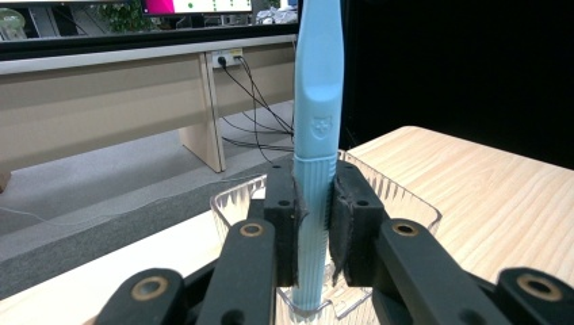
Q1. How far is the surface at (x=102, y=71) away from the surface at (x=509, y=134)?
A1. Looks like 1477 millimeters.

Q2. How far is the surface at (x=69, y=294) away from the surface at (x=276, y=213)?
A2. Looks like 276 millimeters.

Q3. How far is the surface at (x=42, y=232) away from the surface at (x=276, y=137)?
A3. Looks like 1411 millimeters.

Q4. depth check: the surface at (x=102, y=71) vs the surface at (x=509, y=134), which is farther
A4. My answer is the surface at (x=102, y=71).

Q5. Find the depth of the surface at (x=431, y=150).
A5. The depth is 479 millimeters.

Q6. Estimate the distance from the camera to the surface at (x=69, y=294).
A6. The surface at (x=69, y=294) sits about 253 millimeters away.

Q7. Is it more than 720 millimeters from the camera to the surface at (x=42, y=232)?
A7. yes

